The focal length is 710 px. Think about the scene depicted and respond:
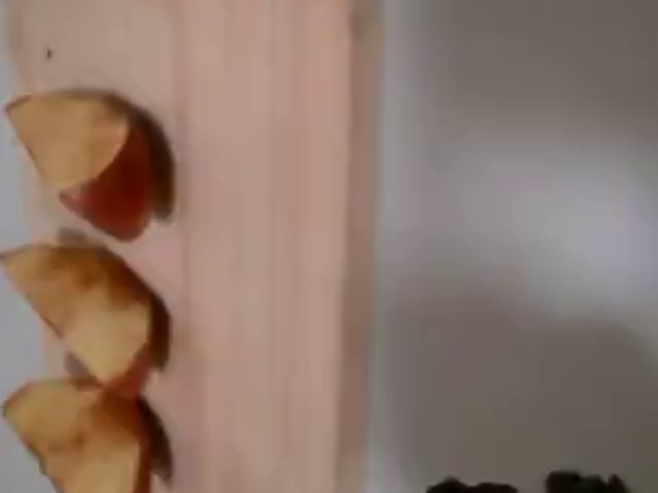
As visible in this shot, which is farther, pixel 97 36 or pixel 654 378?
pixel 97 36

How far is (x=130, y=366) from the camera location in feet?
0.491

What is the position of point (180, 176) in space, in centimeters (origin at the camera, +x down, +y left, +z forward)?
(-1.3, 2.8, 13.7)

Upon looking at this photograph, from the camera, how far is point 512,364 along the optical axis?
0.103 meters

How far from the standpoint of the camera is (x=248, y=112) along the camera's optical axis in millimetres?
118

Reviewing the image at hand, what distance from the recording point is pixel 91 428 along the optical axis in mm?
166

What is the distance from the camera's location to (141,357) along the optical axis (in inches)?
5.97

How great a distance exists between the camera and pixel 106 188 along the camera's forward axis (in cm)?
12.2

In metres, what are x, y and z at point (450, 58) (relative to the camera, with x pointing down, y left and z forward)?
(-0.025, -0.016, 0.094)

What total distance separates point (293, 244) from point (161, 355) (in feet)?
0.195

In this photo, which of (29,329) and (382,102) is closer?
(382,102)

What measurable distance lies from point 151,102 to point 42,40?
0.142 feet

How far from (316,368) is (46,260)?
0.233 feet

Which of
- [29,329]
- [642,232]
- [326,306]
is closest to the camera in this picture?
[642,232]

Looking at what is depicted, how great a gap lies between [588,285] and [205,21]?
0.074 meters

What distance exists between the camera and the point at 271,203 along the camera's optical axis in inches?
4.74

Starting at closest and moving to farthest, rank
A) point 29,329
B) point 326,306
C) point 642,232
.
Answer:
point 642,232 < point 326,306 < point 29,329

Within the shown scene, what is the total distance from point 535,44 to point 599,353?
0.133ft

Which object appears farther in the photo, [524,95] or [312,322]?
[312,322]

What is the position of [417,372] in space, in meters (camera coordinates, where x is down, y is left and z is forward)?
(0.020, -0.014, 0.116)

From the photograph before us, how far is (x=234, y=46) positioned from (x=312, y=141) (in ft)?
0.071

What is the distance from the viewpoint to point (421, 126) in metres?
0.100

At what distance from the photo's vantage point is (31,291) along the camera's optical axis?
157 mm
